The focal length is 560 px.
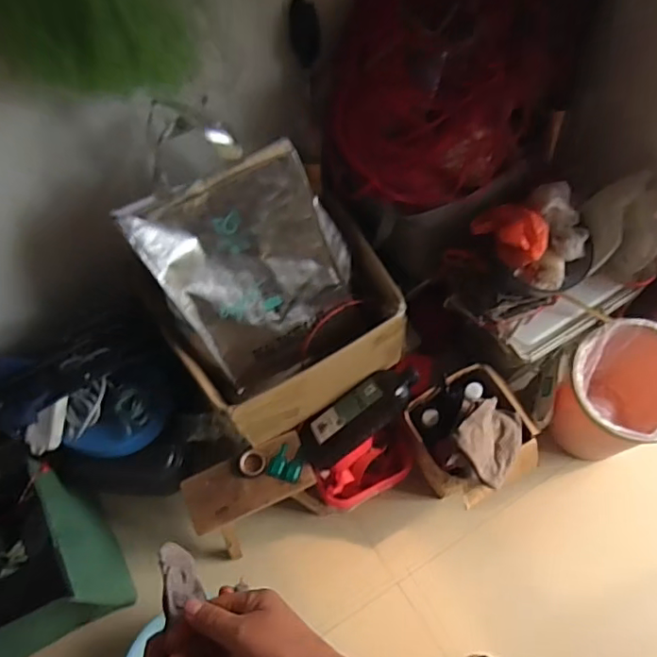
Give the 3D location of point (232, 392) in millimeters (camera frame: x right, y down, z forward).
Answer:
(-187, 129, 1098)

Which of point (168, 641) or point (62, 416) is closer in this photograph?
point (168, 641)

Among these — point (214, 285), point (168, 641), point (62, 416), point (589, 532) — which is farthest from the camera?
point (589, 532)

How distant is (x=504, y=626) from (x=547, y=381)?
1.776ft

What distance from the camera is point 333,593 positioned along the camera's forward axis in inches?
47.36

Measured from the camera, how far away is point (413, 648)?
1.141 m

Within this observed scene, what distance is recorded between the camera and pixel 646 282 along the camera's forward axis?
3.697 feet

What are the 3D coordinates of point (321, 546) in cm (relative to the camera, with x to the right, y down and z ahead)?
(-1.6, 49.9, 122.7)

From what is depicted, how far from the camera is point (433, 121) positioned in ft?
3.052

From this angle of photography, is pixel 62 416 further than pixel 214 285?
Yes

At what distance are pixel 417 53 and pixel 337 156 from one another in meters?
0.211

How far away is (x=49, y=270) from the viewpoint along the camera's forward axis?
1000 millimetres

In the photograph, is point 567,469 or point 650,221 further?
point 567,469

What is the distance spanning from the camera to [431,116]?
93.1 centimetres

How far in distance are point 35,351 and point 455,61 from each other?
85.7cm

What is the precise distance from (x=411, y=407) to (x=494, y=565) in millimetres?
431

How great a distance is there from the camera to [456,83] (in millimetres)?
920

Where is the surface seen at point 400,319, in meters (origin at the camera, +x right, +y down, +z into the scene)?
(0.134, -0.012, 1.034)

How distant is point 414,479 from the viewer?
1244 millimetres

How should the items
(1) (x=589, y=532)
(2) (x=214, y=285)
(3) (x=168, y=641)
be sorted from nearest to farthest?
(3) (x=168, y=641) → (2) (x=214, y=285) → (1) (x=589, y=532)

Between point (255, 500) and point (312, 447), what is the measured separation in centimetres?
15.6

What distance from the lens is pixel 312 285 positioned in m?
1.021

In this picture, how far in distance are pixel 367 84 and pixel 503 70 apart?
0.215 metres
